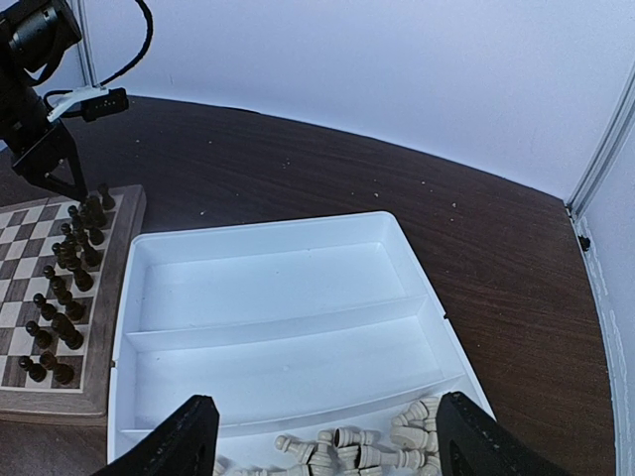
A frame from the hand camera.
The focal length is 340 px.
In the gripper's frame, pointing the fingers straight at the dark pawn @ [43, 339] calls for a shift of 242mm to the left and 80mm down.
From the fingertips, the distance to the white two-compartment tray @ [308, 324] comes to 189mm.
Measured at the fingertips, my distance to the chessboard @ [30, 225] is 433mm.
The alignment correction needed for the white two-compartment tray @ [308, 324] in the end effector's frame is 14mm to the left and 95mm down.
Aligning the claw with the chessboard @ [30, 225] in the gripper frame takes 368mm to the left and 27mm down.
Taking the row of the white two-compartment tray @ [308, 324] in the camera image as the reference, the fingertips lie below it.
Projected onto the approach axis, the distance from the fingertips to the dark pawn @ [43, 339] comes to 94mm.
